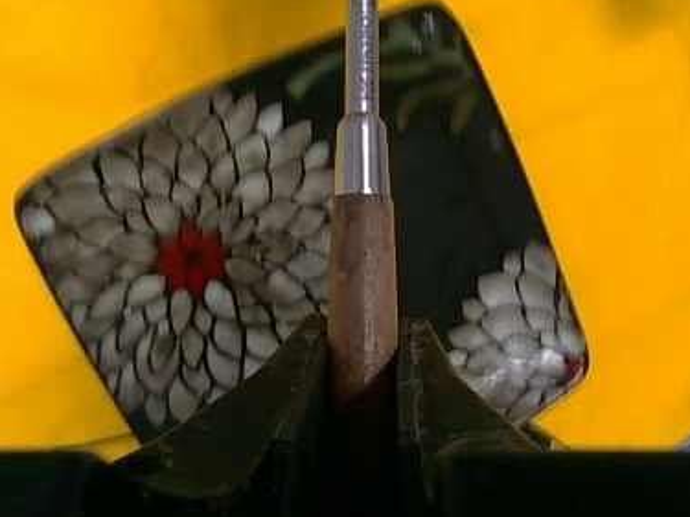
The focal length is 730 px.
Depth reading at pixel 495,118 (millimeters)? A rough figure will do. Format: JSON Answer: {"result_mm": 312}
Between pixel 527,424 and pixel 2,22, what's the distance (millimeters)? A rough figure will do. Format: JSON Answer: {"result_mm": 290}
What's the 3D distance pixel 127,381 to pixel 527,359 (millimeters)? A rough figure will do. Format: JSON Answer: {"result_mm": 178}
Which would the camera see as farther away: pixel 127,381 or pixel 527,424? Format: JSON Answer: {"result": "pixel 527,424"}
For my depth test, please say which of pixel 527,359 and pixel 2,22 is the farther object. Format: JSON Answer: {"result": "pixel 527,359"}
